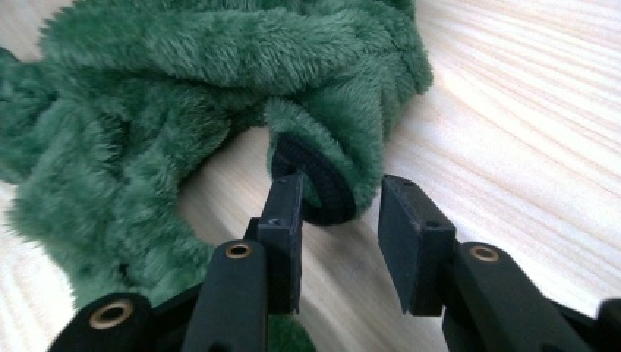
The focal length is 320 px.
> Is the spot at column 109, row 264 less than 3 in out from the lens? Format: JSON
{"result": false}
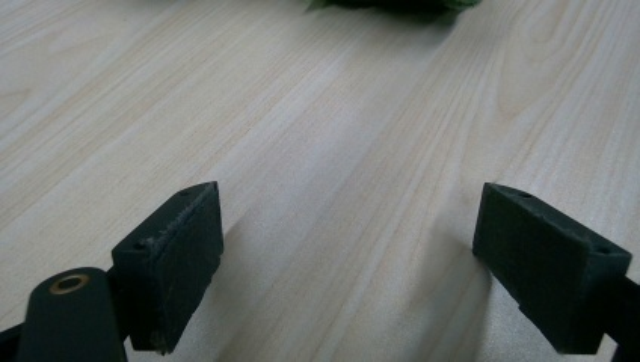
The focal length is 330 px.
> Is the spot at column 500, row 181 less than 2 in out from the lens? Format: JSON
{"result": false}
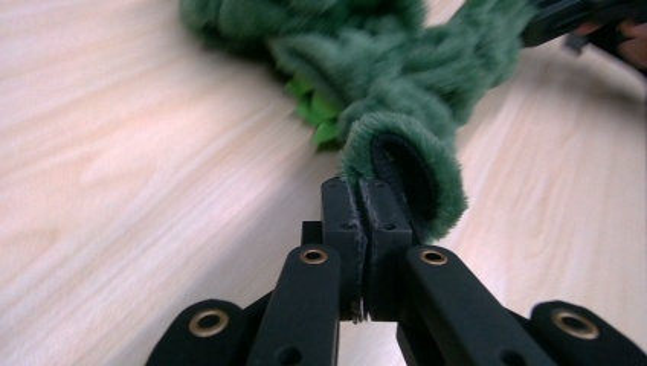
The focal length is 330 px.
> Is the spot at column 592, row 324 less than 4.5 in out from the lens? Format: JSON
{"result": true}
